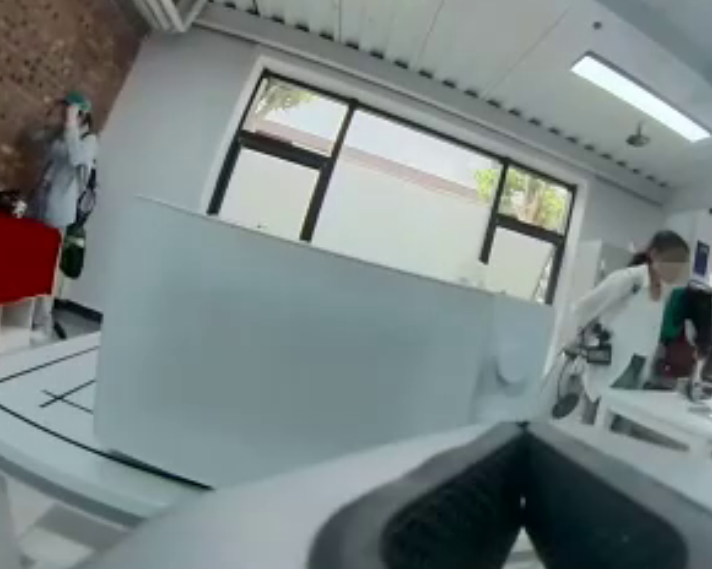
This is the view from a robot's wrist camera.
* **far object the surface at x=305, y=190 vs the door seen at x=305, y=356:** surface at x=305, y=190
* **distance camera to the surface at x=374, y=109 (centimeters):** 342
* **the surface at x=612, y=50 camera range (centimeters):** 175
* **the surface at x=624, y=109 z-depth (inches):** 89
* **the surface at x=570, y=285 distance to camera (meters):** 3.23
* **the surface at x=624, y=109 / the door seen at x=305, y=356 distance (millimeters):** 3267
